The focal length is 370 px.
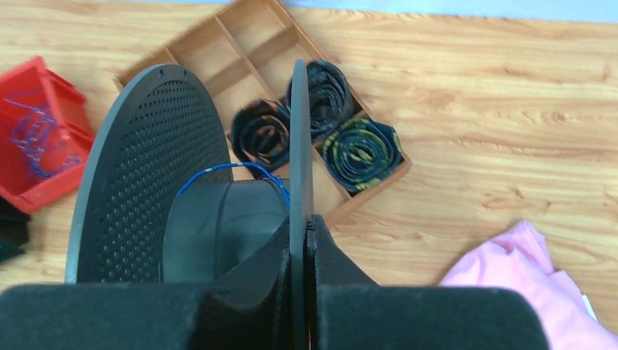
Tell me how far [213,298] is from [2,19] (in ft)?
2.788

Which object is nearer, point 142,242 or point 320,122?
point 142,242

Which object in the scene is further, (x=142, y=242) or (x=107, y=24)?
(x=107, y=24)

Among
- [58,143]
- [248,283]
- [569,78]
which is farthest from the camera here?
[58,143]

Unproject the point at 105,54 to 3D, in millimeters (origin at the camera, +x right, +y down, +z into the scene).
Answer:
(-330, -196, 601)

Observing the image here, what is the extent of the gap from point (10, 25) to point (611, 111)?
3.112 ft

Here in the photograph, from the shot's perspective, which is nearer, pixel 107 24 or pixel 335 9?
pixel 335 9

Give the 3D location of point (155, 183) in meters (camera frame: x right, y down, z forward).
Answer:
(-0.062, 0.003, 0.150)

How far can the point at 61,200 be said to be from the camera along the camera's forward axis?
0.542 m

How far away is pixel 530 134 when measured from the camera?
0.478 metres

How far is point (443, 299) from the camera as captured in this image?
3.2 cm

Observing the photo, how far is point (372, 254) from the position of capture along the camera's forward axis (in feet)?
1.529

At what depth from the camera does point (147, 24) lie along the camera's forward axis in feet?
1.987

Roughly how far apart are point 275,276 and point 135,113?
91 millimetres

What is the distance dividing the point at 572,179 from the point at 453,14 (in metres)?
0.287

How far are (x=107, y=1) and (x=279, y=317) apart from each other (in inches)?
28.79

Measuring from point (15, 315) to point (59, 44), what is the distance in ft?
2.424

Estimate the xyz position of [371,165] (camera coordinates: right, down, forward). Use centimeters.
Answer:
(7.9, -1.2, 45.6)

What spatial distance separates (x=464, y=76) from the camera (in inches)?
20.17

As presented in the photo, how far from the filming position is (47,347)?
0.031 m

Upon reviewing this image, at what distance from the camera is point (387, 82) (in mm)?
525

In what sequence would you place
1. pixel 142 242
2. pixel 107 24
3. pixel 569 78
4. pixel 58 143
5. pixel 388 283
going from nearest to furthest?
pixel 142 242
pixel 388 283
pixel 569 78
pixel 58 143
pixel 107 24

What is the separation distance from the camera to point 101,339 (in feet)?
0.102
